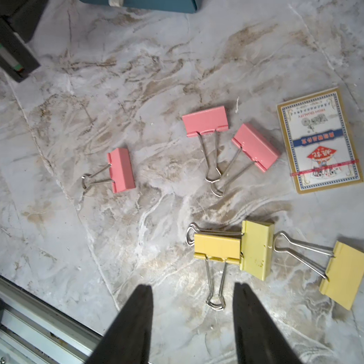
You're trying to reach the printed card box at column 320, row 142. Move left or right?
right
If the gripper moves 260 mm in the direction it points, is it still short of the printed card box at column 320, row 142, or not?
no
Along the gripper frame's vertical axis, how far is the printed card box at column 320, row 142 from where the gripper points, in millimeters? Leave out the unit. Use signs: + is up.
5
